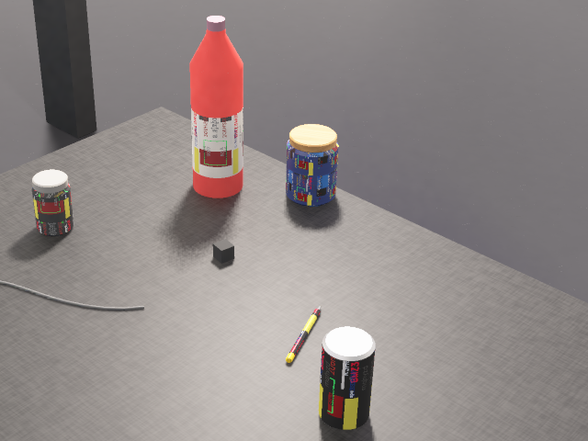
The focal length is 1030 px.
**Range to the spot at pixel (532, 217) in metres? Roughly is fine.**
About 3.5m.

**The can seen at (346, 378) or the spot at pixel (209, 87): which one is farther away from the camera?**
The farther one is the spot at pixel (209, 87).

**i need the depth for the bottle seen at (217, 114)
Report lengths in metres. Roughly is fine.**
I'd estimate 1.7m.

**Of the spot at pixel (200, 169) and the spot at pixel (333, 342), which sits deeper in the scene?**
The more distant is the spot at pixel (200, 169).

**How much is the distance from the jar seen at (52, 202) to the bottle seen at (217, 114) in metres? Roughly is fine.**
roughly 0.3m

